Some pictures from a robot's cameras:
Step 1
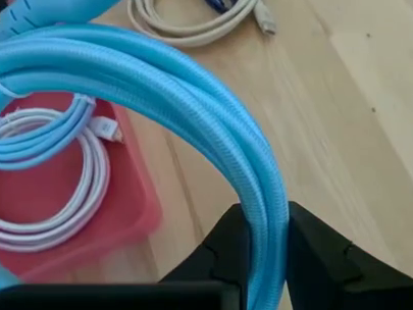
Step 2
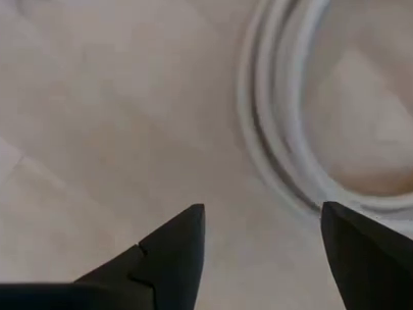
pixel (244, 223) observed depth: 16.3 centimetres
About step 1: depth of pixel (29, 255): 30.1 centimetres
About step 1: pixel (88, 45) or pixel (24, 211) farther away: Pixel (24, 211)
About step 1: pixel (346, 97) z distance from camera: 30.8 centimetres
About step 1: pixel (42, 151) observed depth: 29.5 centimetres
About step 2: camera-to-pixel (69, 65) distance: 14.1 centimetres
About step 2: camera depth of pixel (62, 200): 15.6 centimetres
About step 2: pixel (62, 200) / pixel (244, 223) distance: 8.7 centimetres
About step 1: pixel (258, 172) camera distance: 8.2 centimetres
